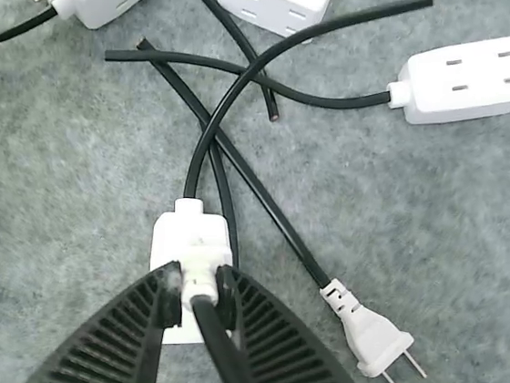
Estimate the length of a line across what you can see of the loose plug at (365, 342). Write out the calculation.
Physical span ≈ 2.0 cm
Opposite edges: (355, 356), (384, 317)
Span in pixels = √((384 - 355)² + (356 - 317)²) = 49 px
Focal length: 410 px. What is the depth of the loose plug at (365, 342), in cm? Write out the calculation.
Distance from the camera = focal length · physical span / span in pixels = 410 · 2.0 / 49 = 16.7 cm
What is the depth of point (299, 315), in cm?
17.9
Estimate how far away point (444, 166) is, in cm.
19.4
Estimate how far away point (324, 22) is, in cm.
19.3
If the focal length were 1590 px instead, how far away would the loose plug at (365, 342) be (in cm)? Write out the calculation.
Distance from the camera = focal length · physical span / span in pixels = 1590 · 2.0 / 49 = 64.9 cm
